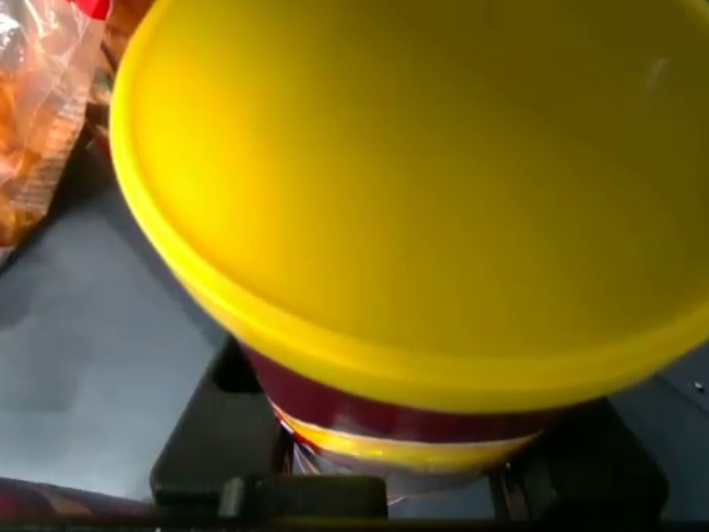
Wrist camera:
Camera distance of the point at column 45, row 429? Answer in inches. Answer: Approximately 9.6 in.
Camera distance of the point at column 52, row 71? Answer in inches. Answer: Approximately 8.9 in.
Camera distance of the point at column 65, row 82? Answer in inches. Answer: Approximately 9.2 in.
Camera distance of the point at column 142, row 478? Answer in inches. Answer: Approximately 9.1 in.
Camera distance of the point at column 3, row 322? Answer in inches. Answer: Approximately 10.8 in.
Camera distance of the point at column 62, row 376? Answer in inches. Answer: Approximately 10.1 in.
